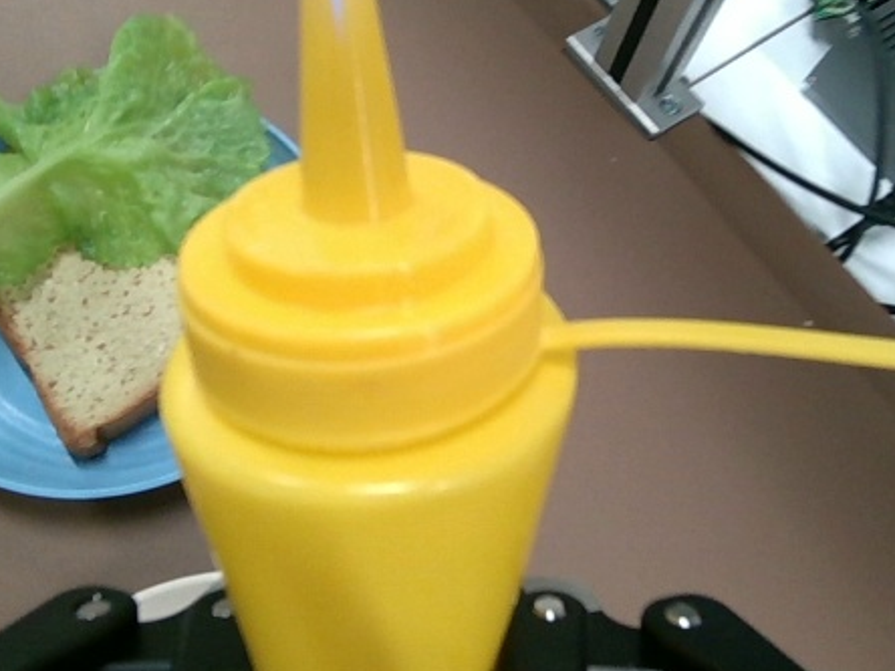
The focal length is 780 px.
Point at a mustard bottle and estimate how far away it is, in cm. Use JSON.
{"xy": [367, 404], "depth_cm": 6.7}
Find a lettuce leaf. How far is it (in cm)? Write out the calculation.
Position in the image: (130, 146)
Edge pixels: (18, 105), (102, 263)
Apparent size = √((102 − 18)² + (263 − 105)²) = 179 px
Actual size ≈ 8.4 cm
Distance = focal length × actual size ÷ apparent size = 780 × 8.4 ÷ 179 = 36.6 cm
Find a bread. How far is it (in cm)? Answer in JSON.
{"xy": [93, 331], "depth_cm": 33.3}
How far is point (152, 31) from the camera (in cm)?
36.6
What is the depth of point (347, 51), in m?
0.069
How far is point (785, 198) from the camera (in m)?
0.441
